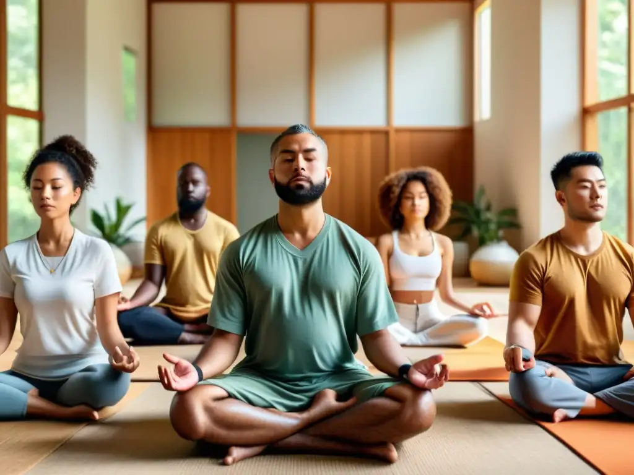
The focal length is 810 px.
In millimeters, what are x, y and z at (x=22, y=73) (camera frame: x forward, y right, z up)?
(7945, -2887, 1612)

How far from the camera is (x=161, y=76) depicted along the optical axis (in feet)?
35.1

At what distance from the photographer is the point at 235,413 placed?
2.35 metres

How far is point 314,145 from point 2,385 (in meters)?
1.36

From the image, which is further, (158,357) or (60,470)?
(158,357)

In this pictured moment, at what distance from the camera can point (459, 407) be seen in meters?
3.06

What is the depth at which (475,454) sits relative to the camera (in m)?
2.44

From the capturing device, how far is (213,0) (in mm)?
10656

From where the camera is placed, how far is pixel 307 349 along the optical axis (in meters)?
2.55

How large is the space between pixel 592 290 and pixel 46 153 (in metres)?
2.02

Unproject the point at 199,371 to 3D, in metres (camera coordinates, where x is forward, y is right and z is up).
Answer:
(2.40, -0.35, -0.40)

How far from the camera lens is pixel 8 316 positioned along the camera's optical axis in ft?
9.36

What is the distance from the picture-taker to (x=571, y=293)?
2928 mm

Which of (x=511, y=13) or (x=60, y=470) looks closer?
(x=60, y=470)

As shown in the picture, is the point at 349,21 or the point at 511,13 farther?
the point at 349,21

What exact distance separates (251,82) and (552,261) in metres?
8.22

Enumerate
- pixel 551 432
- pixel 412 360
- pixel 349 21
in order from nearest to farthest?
pixel 551 432, pixel 412 360, pixel 349 21

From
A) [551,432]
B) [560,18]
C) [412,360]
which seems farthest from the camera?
[560,18]

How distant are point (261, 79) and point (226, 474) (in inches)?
352

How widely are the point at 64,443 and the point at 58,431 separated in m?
0.16

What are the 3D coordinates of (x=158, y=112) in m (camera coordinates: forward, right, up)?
(10.73, -2.10, 1.65)

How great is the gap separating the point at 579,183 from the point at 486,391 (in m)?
0.97

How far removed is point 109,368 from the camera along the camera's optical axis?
2832mm
